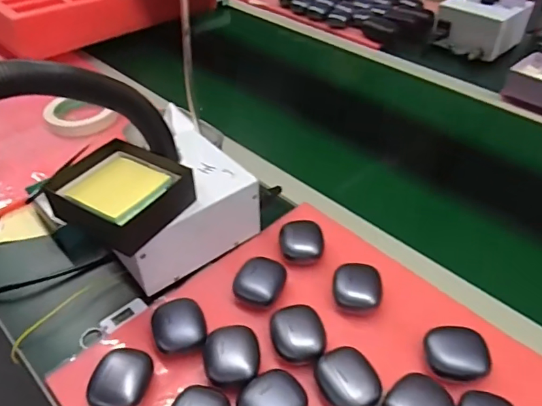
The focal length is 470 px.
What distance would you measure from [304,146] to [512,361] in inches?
30.98

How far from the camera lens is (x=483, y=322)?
458 mm

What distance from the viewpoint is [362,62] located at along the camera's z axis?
1019mm

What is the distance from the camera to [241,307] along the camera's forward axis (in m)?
0.481

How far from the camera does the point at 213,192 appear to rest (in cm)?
49.8

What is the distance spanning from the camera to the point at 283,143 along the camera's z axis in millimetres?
1151

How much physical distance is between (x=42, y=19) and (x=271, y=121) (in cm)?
52.1

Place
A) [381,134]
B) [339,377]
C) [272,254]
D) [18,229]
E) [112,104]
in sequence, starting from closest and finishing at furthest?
[339,377] < [112,104] < [272,254] < [18,229] < [381,134]

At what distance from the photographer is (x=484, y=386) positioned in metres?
0.409

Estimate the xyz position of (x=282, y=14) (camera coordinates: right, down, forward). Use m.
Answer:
(0.027, -0.446, 1.118)

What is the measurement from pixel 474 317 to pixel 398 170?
0.621 m

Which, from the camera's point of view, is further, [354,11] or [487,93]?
[354,11]

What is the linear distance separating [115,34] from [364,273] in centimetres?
74.6

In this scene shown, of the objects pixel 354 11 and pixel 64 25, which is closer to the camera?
pixel 64 25

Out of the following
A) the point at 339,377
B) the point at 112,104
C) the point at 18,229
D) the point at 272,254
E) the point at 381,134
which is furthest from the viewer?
the point at 381,134

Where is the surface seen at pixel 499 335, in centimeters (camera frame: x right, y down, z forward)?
(21.6, 12.6, 44.7)

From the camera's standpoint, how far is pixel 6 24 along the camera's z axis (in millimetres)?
826

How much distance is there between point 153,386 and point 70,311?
0.515 ft

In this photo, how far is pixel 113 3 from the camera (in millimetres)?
923

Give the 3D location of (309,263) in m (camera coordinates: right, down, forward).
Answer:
(0.043, 0.067, 0.526)

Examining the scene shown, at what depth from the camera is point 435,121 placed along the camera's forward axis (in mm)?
964

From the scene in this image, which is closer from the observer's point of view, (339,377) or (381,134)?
(339,377)

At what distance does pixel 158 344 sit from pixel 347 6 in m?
0.943
